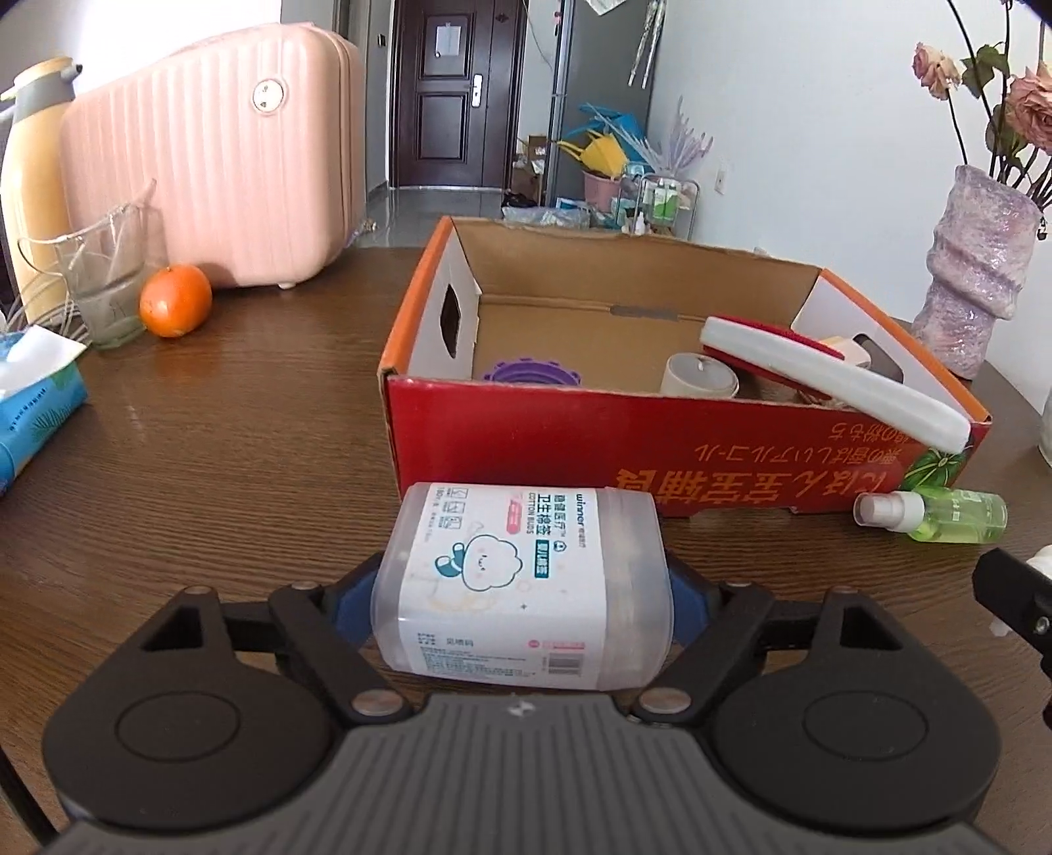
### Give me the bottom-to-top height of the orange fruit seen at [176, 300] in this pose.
Approximately 5.1 centimetres.

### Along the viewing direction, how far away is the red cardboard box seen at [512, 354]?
Approximately 31.8 centimetres.

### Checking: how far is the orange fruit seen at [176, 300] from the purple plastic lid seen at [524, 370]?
Approximately 27.3 centimetres.

